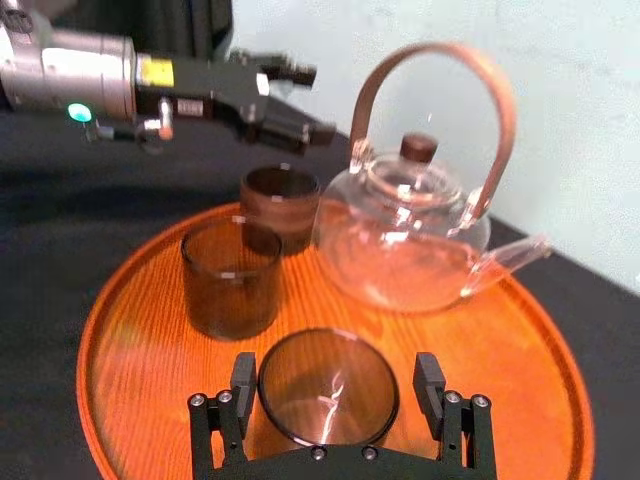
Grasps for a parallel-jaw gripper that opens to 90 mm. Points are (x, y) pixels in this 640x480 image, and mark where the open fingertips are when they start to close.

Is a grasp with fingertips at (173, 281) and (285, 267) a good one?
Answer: Yes

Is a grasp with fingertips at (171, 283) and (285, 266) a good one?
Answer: Yes

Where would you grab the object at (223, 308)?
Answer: [[167, 279], [295, 276]]

